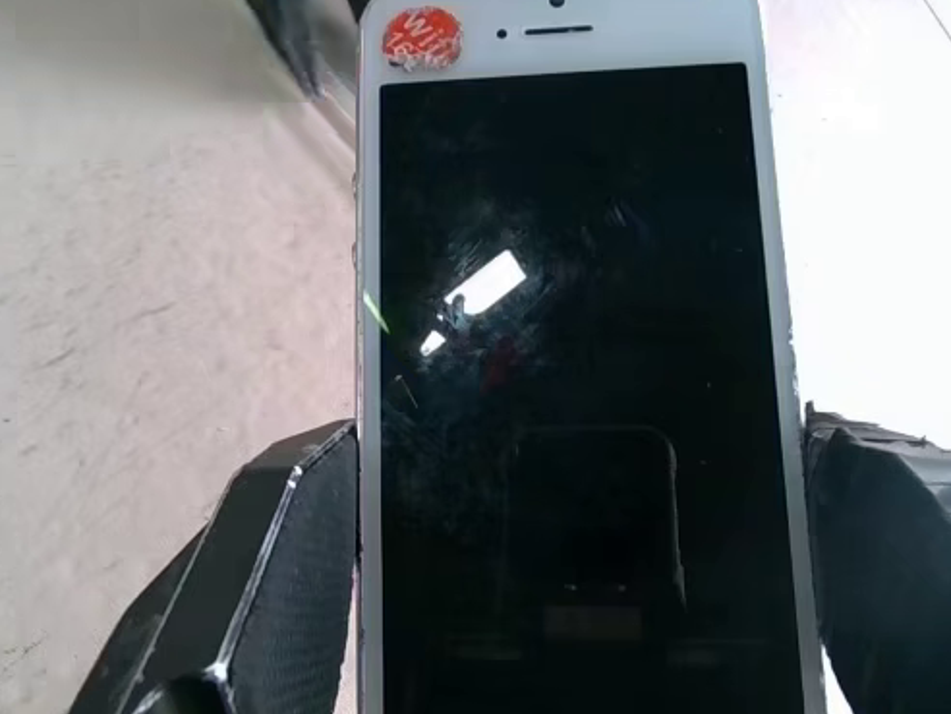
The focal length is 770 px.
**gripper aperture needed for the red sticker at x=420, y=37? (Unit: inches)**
~0.5 in.

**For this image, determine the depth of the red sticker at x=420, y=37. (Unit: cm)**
~11.1 cm.

